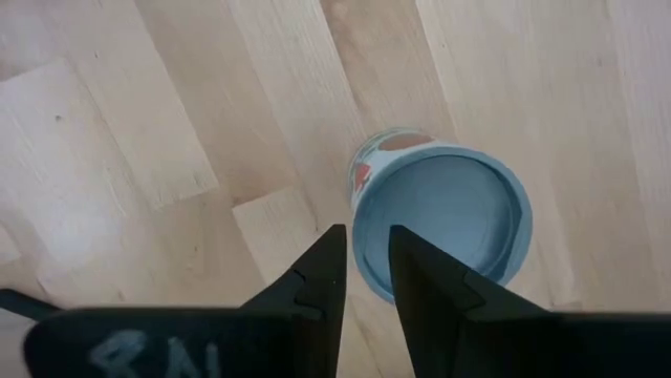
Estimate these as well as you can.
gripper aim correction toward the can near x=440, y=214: right by 29 millimeters, up by 2 millimeters
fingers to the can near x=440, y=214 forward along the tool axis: 22 millimeters
